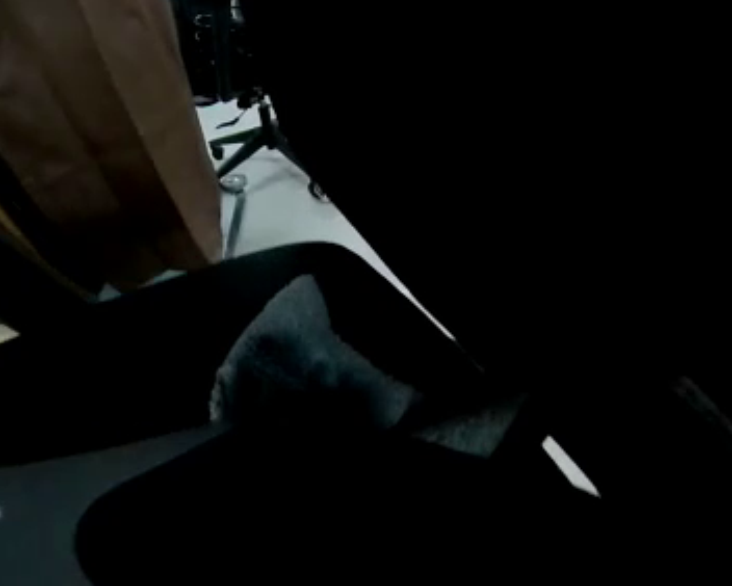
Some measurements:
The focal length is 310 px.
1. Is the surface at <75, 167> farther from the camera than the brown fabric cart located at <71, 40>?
Yep
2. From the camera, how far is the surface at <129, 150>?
Approximately 34.1 centimetres
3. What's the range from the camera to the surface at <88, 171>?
Approximately 35.4 centimetres
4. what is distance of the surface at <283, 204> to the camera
Approximately 100.6 centimetres
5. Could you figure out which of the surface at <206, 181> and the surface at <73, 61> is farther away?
The surface at <206, 181>
